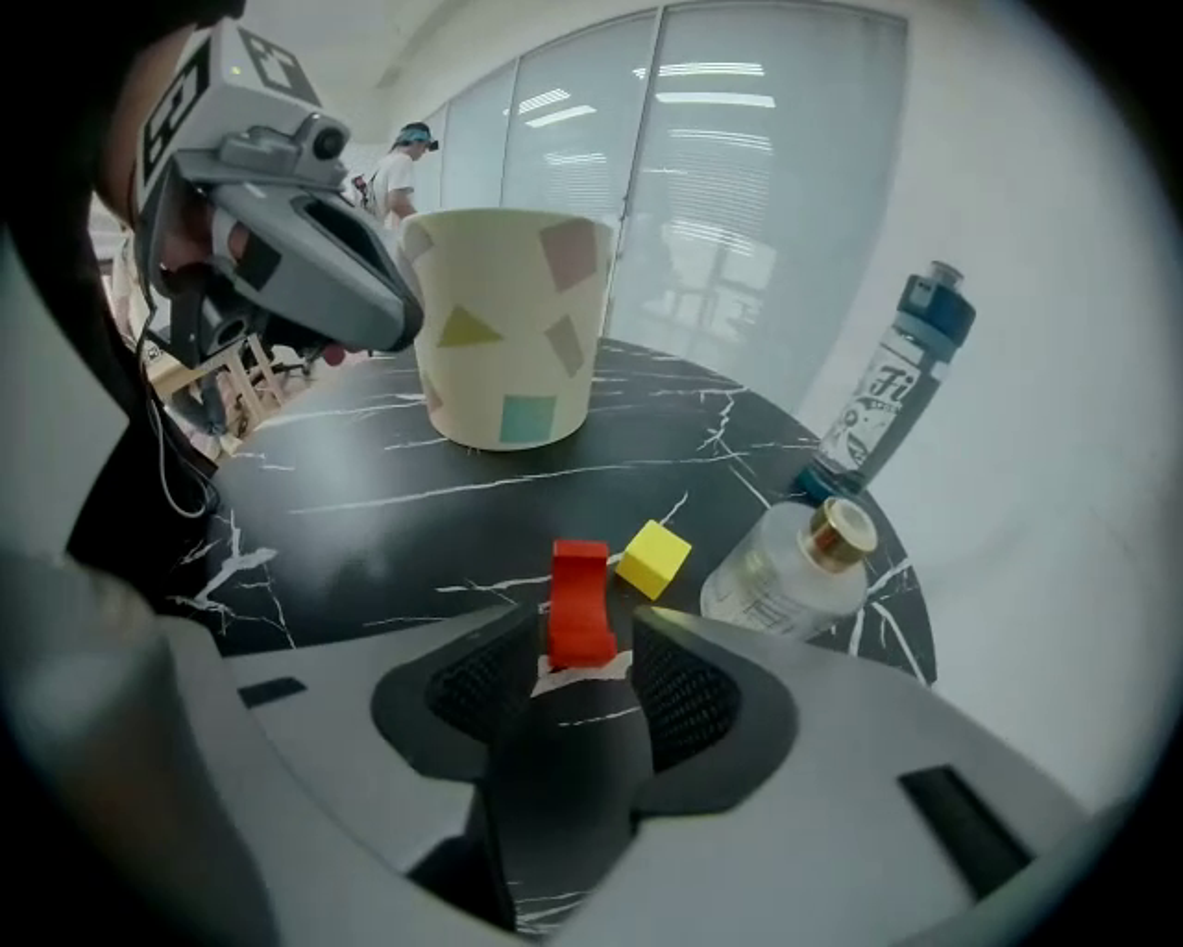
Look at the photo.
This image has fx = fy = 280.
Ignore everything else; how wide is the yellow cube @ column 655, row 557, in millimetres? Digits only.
31
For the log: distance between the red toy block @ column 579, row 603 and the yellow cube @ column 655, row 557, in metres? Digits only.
0.050
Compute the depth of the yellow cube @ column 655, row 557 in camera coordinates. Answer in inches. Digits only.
6.1
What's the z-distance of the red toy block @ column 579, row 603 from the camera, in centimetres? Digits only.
14.2
